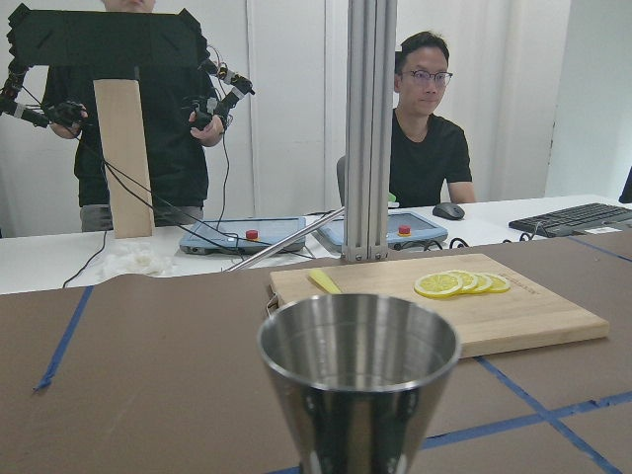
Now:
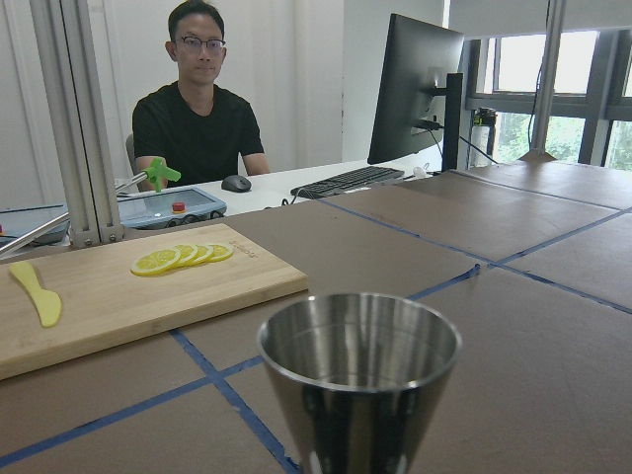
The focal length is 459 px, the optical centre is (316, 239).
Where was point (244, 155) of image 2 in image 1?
[450, 182]
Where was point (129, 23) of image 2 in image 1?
[344, 55]
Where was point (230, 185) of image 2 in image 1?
[443, 211]
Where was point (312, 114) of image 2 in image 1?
[515, 142]
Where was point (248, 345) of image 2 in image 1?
[569, 387]
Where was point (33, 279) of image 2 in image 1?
[334, 288]
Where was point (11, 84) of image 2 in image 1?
[243, 109]
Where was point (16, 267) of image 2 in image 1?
[313, 273]
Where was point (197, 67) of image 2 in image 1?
[422, 99]
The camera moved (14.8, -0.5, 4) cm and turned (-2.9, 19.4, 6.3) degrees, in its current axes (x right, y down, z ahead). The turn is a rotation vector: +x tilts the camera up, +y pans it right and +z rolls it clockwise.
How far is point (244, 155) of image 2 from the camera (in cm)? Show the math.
Match in image 1: (450, 182)
Lens distortion: small
With the camera's turn undone = (450, 182) rotated by (2.9, -19.4, -6.3) degrees = (284, 155)
Parallax in x = 284 - 244 = 40 px
Pixels from centre = 284 - 316 = -32 px
Depth = (focal length * move right - pixels from centre * move ahead) / parallax = (459 * 14.8 - (-32) * 4) / 40 = (6793.2 - (-128)) / 40 = 6921.2 / 40 = 173.0 cm
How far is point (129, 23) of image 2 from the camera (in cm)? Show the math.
Match in image 1: (344, 55)
Lens distortion: small
With the camera's turn undone = (344, 55) rotated by (2.9, -19.4, -6.3) degrees = (161, 25)
Parallax in x = 161 - 129 = 32 px
Pixels from centre = 161 - 316 = -155 px
Depth = (focal length * move right - pixels from centre * move ahead) / parallax = (459 * 14.8 - (-155) * 4) / 32 = (6793.2 - (-620)) / 32 = 7413.2 / 32 = 231.7 cm
